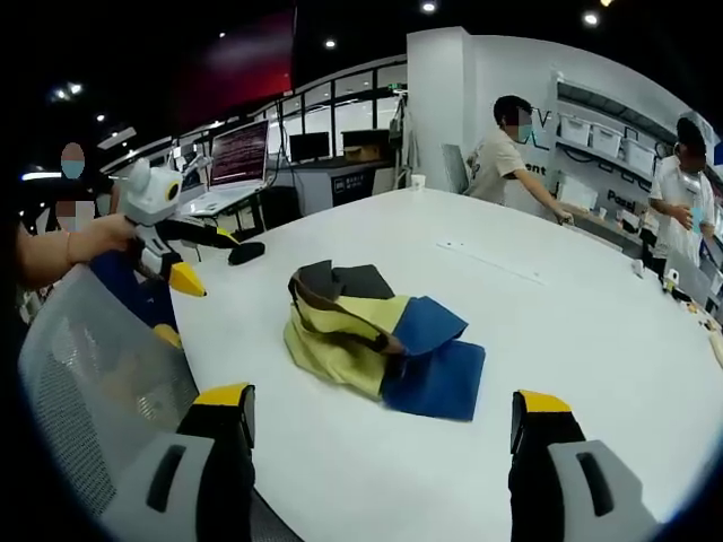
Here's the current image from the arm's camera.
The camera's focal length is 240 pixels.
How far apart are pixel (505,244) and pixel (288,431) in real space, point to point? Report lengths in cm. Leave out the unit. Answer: 65.2
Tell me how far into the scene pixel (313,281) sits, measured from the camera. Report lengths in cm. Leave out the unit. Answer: 28.3
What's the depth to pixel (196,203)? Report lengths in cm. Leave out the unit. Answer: 62.0
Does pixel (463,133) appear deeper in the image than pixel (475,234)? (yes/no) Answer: Yes
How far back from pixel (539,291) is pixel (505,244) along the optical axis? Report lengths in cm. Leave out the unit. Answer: 18.6
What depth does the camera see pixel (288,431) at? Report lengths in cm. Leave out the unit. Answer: 20.8
